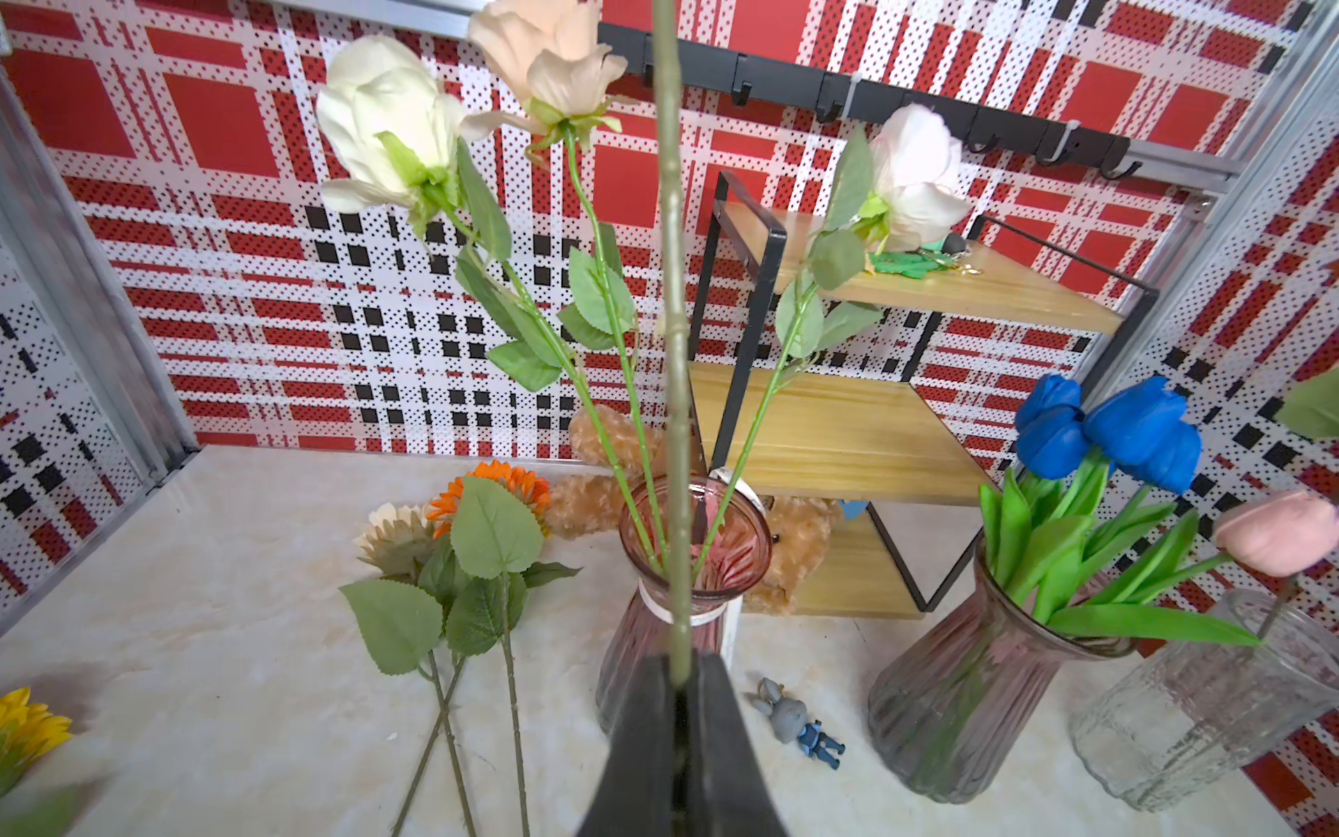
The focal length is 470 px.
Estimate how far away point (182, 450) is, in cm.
58.1
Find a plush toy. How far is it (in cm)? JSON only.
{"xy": [583, 510], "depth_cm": 47.2}
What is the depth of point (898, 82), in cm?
46.3
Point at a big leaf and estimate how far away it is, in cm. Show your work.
Pixel: (397, 612)
Opposite edges: (382, 579), (419, 661)
Apparent size = sqrt((419 - 382)**2 + (661 - 579)**2) = 90 px
True size ~ 7.4 cm
Depth = focal length * true size / apparent size = 470 * 7.4 / 90 = 38.6 cm
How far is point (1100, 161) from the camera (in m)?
0.489
